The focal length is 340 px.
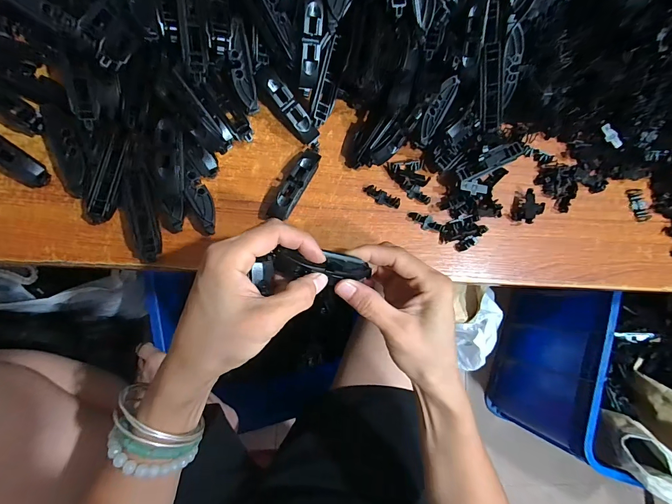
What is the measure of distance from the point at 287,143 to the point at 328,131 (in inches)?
1.65

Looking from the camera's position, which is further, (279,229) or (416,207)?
(416,207)

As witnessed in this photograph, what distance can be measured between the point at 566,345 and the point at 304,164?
2.444ft

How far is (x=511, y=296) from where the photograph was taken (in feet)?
2.963

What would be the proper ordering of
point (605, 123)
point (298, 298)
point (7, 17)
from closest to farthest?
point (298, 298)
point (7, 17)
point (605, 123)

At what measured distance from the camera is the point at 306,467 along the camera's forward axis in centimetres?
40.8

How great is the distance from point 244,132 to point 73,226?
0.532ft

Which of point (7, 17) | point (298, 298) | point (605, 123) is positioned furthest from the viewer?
point (605, 123)

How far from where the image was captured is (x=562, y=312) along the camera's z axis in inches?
30.17

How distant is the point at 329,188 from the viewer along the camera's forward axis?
1.040ft

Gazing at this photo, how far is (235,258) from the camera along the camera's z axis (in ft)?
0.652

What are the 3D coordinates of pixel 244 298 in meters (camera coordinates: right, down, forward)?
(-0.054, 0.027, 0.198)

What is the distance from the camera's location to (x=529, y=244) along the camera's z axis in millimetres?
344

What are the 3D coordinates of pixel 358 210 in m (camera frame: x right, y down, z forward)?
(0.020, -0.039, 0.318)

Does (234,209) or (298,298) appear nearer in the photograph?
(298,298)

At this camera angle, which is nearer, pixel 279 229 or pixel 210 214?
pixel 279 229

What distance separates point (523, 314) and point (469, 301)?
0.209m

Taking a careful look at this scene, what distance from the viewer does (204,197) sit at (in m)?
0.283

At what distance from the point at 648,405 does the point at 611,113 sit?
0.821 m

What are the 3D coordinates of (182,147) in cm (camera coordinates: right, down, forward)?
(-12.6, -8.5, 27.0)

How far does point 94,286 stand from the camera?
0.567 meters

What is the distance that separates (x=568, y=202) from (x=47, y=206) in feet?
1.568

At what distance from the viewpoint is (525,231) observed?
34.5 cm
